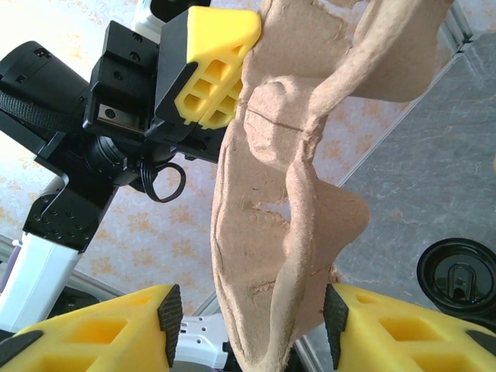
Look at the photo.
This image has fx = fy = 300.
The black lid at (457, 267): how far in front of the fingers, along the direction the hand points? Roughly is fine.
Roughly 223 millimeters.
how far left-right is the black lid at (457, 267) relative to the hand
Roughly is fine.
258 millimeters right, roughly.
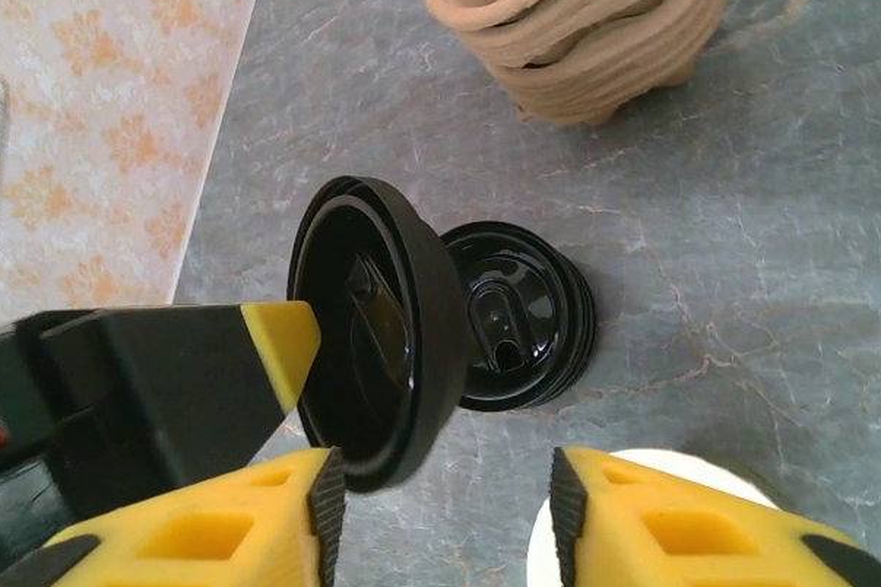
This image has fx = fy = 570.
The round black lid at (374, 273): how far in front of the fingers, along the direction the hand points? Roughly is fine.
Roughly 102 millimeters.
how far left-right is the round black lid at (374, 273) relative to the hand
Roughly is fine.
24 millimeters left, roughly.
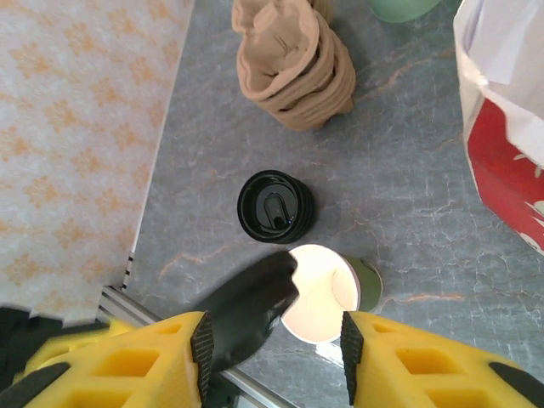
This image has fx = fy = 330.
The paper bag at (499, 33): how far in front of the fingers, along the direction the hand points? Roughly is fine.
Roughly 72 millimeters.
how far left-right is the paper bag at (499, 33) relative to the hand
Roughly is fine.
85 millimeters right, roughly.
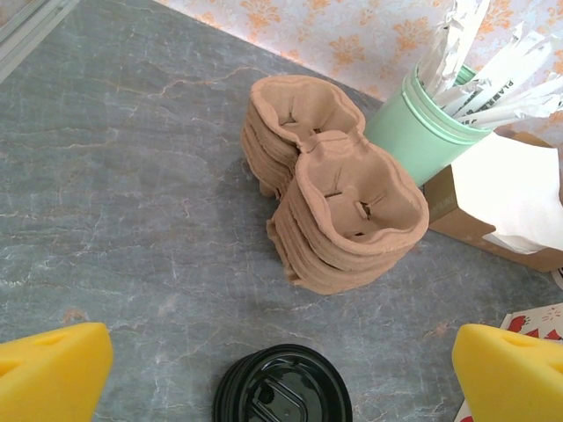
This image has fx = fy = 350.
The black lid: how far in front of the fingers, along the direction the hand points? Roughly is fine.
Roughly 113 millimeters.
how far left-right is the black lid relative to the hand
Roughly is fine.
3 millimeters right, roughly.
